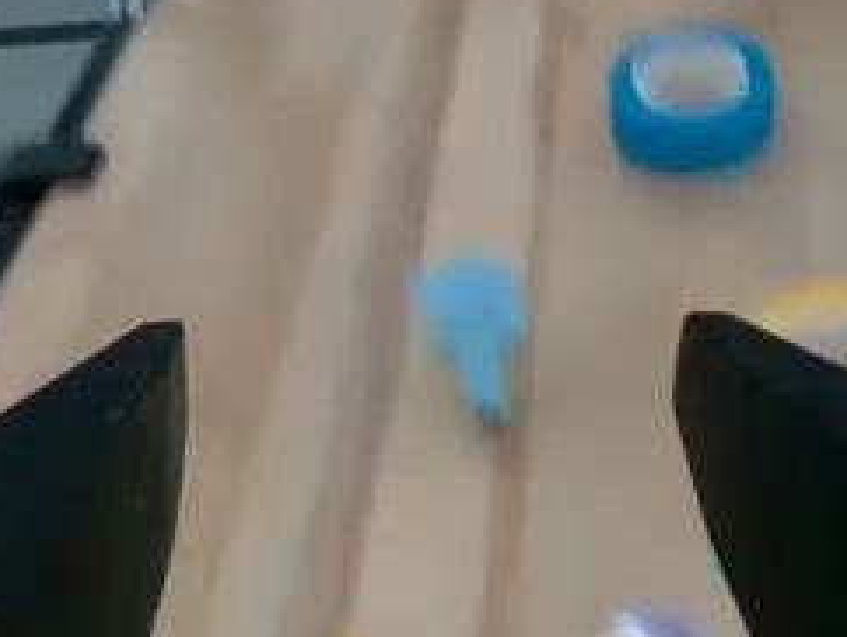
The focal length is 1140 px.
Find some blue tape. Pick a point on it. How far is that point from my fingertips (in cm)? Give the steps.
Where the fingertips would meet: at (432, 360), depth ≈ 10.9 cm
Blue tape: at (691, 75), depth ≈ 44.5 cm
Forward = object depth - fingertip depth = 44.5 - 10.9 = 33.6 cm
Right of the fingertips ≈ 13.4 cm
Down from the fingertips ≈ -5.5 cm
Distance = sqrt(forward^2 + right^2 + down^2) = sqrt(33.6^2 + 13.4^2 + (-5.5)^2) = 36.6 cm
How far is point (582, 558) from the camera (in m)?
0.33
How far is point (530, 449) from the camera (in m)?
0.37
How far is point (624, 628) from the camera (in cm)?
29.5
